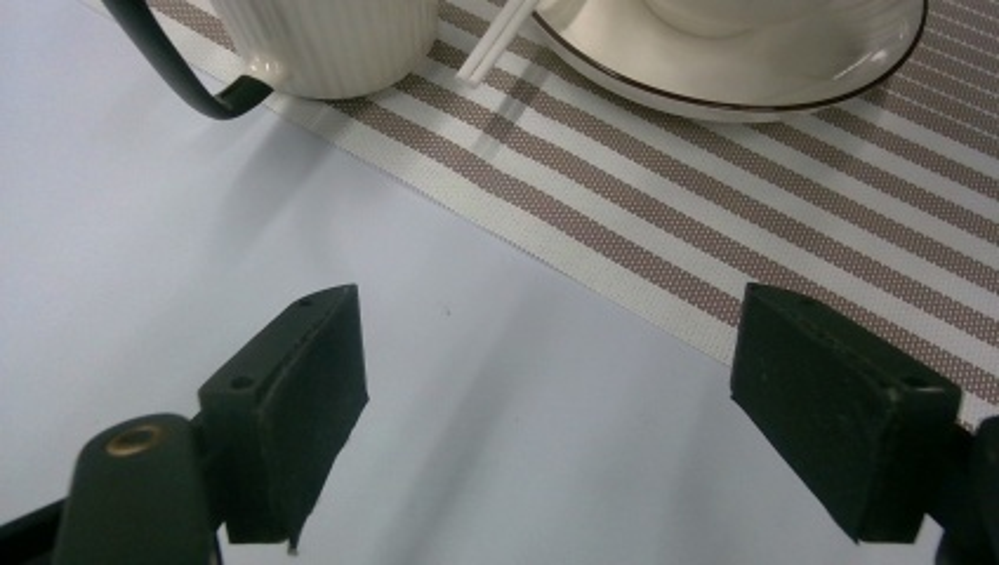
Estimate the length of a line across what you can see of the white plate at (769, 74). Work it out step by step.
True span ≈ 13.2 cm
Opposite edges: (569, 61), (903, 61)
Span in pixels = 903 − 569 = 334 px
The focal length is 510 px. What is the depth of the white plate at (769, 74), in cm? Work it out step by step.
Distance from the camera = focal length × true span ÷ span in pixels = 510 × 13.2 ÷ 334 = 20.2 cm
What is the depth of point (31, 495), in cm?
15.1
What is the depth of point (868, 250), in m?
0.20
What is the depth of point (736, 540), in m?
0.16
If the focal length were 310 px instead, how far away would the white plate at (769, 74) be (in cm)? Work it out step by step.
Distance from the camera = focal length × true span ÷ span in pixels = 310 × 13.2 ÷ 334 = 12.3 cm
